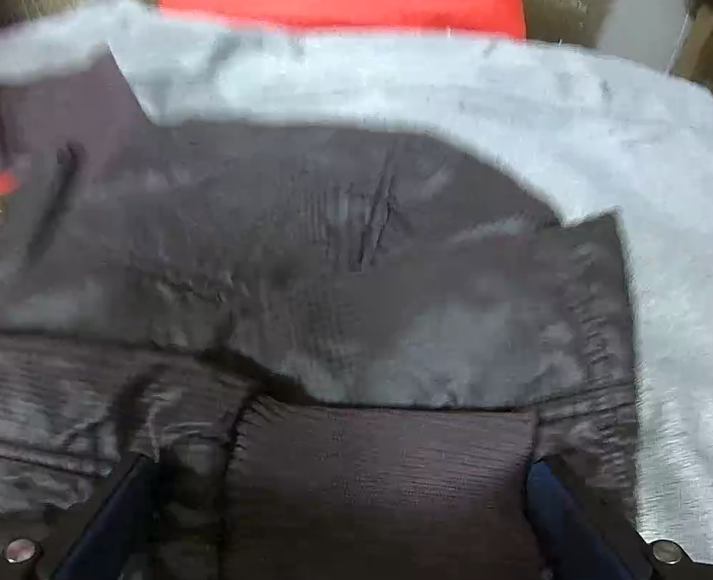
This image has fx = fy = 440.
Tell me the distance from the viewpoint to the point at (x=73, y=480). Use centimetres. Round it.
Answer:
Around 10 cm
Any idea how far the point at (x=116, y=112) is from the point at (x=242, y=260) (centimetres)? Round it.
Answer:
Around 14 cm
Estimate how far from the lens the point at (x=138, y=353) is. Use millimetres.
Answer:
Around 123 mm
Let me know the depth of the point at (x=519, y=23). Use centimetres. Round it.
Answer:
Around 39 cm
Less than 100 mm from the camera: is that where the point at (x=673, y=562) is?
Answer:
Yes
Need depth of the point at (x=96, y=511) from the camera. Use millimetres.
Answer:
Around 75 mm
